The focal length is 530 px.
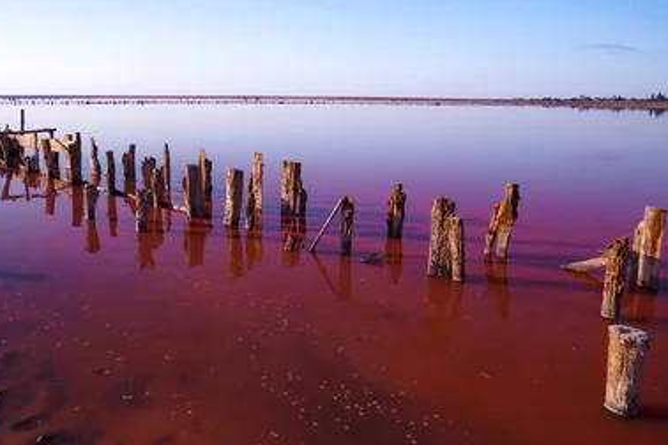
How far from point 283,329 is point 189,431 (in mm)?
2798

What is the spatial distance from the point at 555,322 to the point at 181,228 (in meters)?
8.99

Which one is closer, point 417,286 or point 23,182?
point 417,286

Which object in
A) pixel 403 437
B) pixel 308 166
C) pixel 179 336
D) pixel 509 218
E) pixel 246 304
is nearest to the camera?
pixel 403 437

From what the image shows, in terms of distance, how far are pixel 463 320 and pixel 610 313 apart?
2.34 meters

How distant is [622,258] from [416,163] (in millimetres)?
18476

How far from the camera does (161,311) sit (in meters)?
8.65

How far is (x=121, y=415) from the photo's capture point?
230 inches

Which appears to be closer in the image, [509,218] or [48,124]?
[509,218]

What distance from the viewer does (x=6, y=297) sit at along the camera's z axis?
28.8ft

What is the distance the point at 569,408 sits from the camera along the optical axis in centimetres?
657

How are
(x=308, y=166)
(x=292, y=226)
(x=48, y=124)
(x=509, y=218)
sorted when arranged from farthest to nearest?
(x=48, y=124), (x=308, y=166), (x=292, y=226), (x=509, y=218)

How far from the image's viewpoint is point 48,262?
10.6 metres

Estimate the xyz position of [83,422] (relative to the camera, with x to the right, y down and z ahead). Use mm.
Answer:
(-2709, 2166, 5655)

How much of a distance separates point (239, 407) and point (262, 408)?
0.88 ft

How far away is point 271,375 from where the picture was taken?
22.7 ft

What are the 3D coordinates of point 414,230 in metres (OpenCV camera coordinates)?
(2.07, 0.19, 14.36)

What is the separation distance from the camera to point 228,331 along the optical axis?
8.11 m

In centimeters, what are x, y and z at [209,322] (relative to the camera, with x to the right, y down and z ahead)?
(-199, 157, 838)

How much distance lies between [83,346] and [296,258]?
5.30m

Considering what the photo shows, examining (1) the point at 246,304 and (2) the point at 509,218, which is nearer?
(1) the point at 246,304

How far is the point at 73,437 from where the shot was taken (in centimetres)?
541

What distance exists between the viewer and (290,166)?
572 inches
